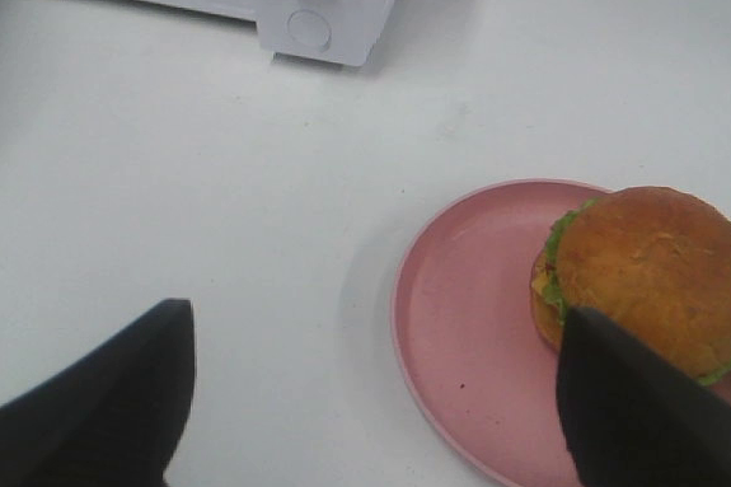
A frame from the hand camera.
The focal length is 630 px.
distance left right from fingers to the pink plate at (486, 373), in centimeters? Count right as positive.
6.2
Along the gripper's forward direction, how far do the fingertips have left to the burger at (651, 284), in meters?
0.150
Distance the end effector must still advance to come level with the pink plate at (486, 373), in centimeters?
19.9
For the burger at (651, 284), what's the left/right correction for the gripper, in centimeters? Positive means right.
12.4
